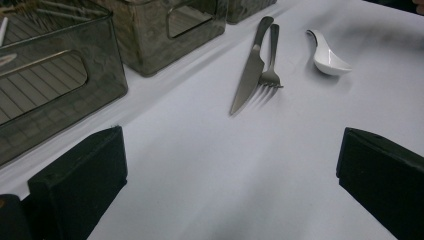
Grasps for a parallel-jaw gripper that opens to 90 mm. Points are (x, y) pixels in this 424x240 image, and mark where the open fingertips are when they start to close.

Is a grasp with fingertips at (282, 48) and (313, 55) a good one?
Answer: No

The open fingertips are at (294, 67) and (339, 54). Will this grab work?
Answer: Yes

